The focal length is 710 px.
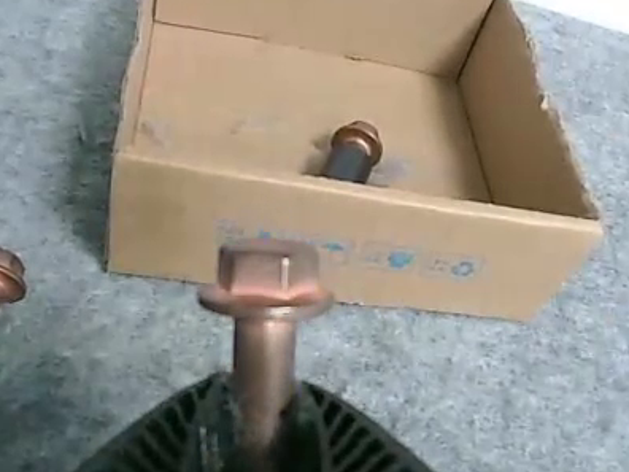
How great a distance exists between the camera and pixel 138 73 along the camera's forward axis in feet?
0.773

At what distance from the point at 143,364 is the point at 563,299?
0.521 feet

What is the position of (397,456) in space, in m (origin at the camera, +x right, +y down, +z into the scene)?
(0.012, 0.032, 0.104)

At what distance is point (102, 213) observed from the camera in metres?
0.243

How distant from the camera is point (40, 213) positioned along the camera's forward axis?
0.776ft

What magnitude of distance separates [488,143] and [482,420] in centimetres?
13.1

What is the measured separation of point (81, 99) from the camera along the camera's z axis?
10.98 inches

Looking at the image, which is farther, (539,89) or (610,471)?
(539,89)

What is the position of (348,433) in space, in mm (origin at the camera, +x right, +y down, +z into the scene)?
(5, 31, 110)

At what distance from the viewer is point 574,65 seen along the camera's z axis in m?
0.399

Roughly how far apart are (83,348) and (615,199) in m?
0.240

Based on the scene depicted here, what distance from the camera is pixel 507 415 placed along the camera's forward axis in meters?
0.231

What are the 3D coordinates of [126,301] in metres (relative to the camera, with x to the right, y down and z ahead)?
(-0.059, 0.020, 0.223)

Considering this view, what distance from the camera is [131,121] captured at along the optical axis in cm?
21.4

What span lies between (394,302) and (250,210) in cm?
6.7

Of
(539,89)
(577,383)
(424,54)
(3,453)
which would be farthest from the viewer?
(424,54)

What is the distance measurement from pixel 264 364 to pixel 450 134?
23.1 centimetres

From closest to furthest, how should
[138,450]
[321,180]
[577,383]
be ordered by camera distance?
[138,450], [321,180], [577,383]

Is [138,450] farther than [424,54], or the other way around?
[424,54]

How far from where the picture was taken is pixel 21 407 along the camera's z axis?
7.54 inches

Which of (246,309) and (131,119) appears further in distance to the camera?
(131,119)

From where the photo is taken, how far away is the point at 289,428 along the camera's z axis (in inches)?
4.61

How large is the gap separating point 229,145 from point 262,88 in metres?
0.042
